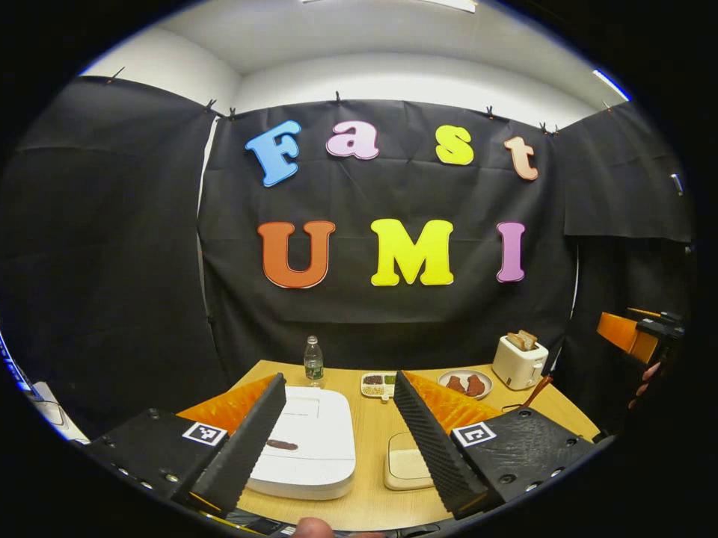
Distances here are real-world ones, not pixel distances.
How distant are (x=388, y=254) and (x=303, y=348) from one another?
57.4 cm

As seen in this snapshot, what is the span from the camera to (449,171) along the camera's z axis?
91.4 centimetres

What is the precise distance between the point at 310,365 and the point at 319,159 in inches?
36.08

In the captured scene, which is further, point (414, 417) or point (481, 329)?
point (481, 329)

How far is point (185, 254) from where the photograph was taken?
2.729ft

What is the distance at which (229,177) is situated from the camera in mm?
921

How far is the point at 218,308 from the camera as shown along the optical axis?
0.958 m

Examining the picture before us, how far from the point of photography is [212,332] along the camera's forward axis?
0.959 metres

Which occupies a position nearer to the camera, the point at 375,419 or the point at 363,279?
the point at 375,419

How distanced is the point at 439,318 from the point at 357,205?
0.628 meters

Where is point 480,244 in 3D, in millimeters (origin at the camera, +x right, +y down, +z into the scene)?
(518, -118, 920)

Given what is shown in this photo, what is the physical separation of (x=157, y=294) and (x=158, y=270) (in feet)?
0.364

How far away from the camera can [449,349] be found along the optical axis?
0.928 metres

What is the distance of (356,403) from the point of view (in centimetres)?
61.3

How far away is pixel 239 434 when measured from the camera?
0.060 m

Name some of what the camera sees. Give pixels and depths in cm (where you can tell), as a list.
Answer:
- white toaster [519,360]: 58.0 cm
- white rice cooker [309,444]
- small divided dish [378,385]: 70.0 cm
- flat cream container [408,469]
- clear bottle [313,360]
- plate [463,377]: 71.0 cm

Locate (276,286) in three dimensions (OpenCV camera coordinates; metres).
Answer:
(-0.343, 0.083, 0.950)

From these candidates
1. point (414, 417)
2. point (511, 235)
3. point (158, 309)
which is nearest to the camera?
point (414, 417)
